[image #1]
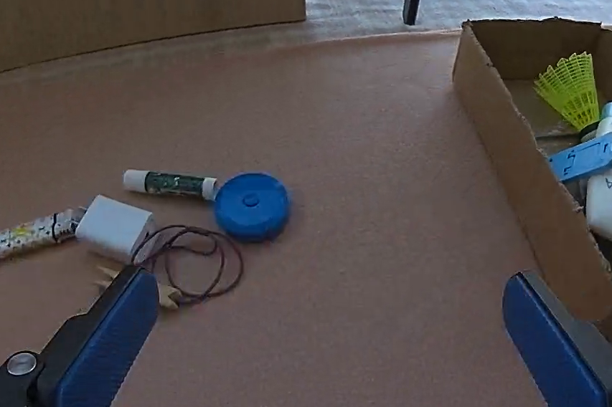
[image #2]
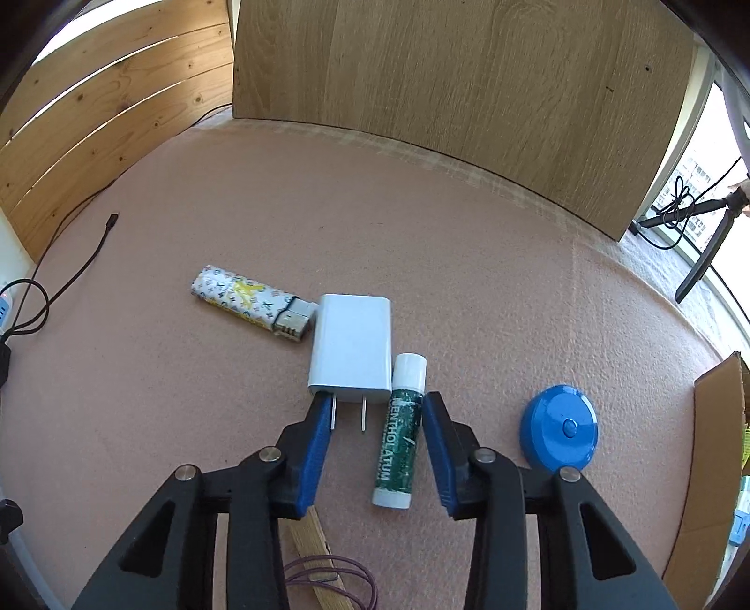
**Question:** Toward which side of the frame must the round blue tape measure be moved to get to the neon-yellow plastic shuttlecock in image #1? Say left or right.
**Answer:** Right

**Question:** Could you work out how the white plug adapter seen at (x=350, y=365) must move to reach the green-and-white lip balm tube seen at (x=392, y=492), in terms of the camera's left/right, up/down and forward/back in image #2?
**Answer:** 1.7 centimeters right, 5.1 centimeters down, 1.4 centimeters back

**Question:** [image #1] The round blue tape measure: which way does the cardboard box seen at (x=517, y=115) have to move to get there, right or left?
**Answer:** Left

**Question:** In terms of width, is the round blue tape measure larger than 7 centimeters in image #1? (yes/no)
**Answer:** No

